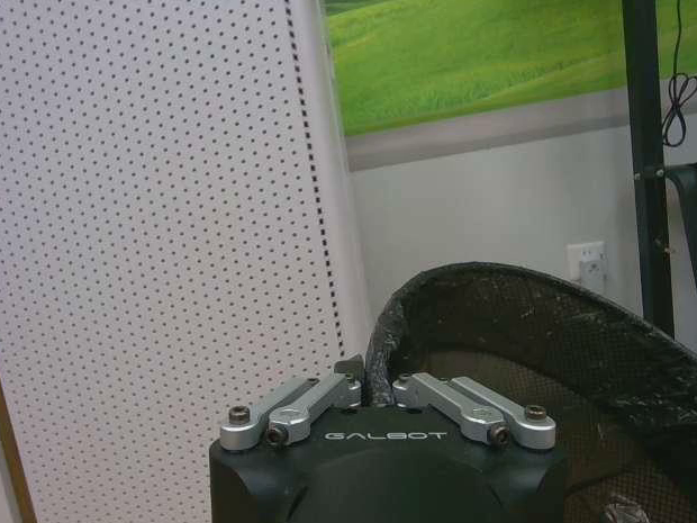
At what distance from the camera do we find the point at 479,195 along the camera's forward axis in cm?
106.5

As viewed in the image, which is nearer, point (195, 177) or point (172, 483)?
point (195, 177)

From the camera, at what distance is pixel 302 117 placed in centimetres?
56.4

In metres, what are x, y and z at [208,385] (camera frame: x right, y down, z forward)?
(-0.198, 0.175, 0.620)

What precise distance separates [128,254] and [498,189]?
81.7 cm

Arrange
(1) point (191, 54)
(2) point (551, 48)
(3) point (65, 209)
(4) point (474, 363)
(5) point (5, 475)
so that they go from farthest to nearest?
1. (2) point (551, 48)
2. (5) point (5, 475)
3. (3) point (65, 209)
4. (1) point (191, 54)
5. (4) point (474, 363)

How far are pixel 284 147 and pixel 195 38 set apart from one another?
178mm

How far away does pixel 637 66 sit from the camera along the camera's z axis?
862mm

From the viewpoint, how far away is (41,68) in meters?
0.59

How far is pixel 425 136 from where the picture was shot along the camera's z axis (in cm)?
106.1

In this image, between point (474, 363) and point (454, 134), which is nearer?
point (474, 363)

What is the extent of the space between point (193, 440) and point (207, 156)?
40.1 cm

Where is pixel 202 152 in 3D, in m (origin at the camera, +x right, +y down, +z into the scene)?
(-0.190, -0.142, 0.578)

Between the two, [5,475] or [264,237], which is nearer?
[264,237]

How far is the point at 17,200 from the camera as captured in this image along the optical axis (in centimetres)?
61.2

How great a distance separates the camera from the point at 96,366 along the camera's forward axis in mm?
633

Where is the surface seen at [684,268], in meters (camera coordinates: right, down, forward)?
(0.790, 0.016, 1.033)

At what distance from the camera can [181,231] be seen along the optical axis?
59.4cm

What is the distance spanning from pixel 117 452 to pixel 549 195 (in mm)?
1012

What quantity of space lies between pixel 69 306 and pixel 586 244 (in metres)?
1.06

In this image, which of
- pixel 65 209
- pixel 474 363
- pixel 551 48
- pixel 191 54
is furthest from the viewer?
pixel 551 48

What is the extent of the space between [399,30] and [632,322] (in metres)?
0.95

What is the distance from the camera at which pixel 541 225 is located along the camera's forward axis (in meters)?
1.06
